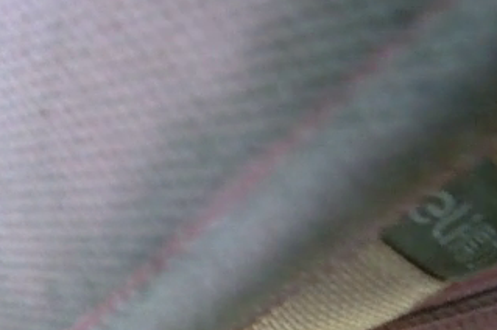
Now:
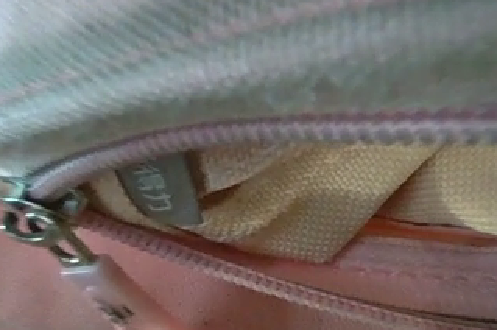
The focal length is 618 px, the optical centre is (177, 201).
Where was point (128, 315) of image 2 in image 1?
moved
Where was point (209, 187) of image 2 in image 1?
moved
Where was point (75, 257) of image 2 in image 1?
moved
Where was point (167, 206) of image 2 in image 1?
moved
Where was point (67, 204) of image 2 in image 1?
moved
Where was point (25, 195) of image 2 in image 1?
moved
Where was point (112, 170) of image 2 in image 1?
moved
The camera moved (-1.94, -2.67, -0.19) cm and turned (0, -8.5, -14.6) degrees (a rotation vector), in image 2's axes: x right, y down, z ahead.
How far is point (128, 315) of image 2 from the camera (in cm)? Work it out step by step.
Same point in image 1: it moved, so can't triangulate
Depth: about 9.5 cm
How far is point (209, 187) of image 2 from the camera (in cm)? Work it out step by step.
Same point in image 1: it moved, so can't triangulate
Depth: about 8.2 cm
